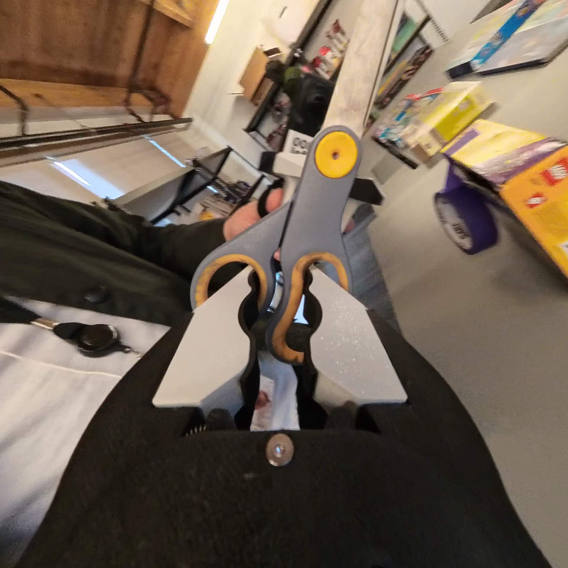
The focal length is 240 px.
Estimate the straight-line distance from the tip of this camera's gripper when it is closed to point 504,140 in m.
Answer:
0.23

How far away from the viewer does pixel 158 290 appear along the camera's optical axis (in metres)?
0.32

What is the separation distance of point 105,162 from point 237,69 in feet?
8.87

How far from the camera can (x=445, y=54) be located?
1227mm

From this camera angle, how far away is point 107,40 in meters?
2.82

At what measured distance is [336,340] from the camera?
0.08 meters

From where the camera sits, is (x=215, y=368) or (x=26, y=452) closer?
(x=215, y=368)

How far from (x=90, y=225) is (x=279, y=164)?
1.141ft

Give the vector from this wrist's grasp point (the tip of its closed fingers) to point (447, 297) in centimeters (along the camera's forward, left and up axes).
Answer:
(19.5, -24.1, -3.3)

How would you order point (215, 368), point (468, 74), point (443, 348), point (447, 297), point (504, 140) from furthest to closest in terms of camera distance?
point (468, 74)
point (447, 297)
point (443, 348)
point (504, 140)
point (215, 368)

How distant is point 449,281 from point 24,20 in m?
3.79

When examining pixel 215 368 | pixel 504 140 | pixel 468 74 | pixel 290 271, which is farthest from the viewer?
pixel 468 74

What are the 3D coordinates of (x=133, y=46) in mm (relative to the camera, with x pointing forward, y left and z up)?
(3176, 2005, 3168)

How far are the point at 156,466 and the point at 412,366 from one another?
70mm

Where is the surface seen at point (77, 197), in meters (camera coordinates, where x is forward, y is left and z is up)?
(2.143, 1.861, 0.778)

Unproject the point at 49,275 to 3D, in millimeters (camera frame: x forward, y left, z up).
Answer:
(265, 261, 10)

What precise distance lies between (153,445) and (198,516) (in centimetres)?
2.0

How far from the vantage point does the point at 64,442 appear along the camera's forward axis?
200 millimetres

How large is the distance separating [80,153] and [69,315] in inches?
124.44

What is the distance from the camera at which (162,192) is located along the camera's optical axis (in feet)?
7.03

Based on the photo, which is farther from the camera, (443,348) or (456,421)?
(443,348)

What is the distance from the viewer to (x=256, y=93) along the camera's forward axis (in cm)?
369.5

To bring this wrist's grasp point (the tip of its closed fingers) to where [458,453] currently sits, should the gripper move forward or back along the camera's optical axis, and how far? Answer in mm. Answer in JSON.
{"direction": "back", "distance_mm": 100}

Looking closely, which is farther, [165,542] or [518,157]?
[518,157]

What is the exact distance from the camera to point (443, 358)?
0.996ft

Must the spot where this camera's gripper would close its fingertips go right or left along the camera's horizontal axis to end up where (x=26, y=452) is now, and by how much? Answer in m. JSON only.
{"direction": "left", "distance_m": 0.201}

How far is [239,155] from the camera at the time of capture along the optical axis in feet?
14.16
